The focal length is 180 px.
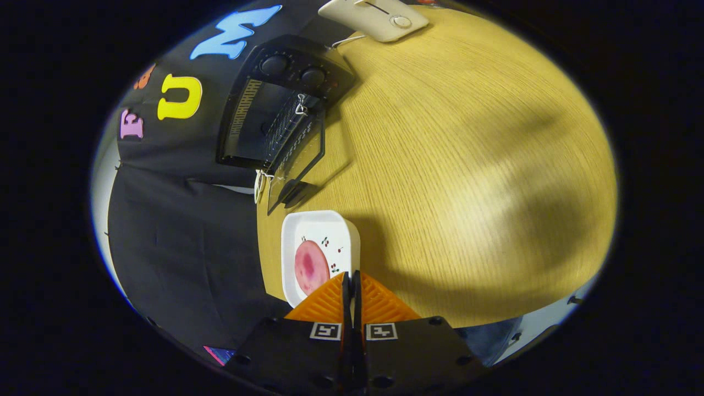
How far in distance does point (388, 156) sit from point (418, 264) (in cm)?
13.4

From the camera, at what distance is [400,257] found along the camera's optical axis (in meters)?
0.18

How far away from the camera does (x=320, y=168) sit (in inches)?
11.55

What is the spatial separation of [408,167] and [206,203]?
3.462 feet

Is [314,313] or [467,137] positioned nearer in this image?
[314,313]

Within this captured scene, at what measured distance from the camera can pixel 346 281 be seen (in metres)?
0.12

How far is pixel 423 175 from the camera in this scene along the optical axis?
0.16m

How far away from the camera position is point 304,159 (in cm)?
23.9

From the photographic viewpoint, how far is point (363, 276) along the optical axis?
0.13m

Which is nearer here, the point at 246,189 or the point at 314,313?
the point at 314,313

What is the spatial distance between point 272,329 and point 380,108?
260 millimetres

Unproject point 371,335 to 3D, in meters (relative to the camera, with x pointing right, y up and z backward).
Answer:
(0.006, -0.065, -0.058)

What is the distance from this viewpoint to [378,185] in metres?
0.20

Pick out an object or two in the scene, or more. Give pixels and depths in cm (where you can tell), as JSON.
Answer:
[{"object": "wooden table", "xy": [467, 165], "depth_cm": 12.7}, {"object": "black toaster oven", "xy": [258, 117]}, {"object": "square white plate", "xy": [325, 231]}]

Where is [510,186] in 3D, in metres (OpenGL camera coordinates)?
(0.116, 0.016, -0.099)

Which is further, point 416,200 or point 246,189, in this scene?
point 246,189

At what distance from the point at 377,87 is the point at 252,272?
971 mm

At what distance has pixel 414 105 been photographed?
0.525 feet
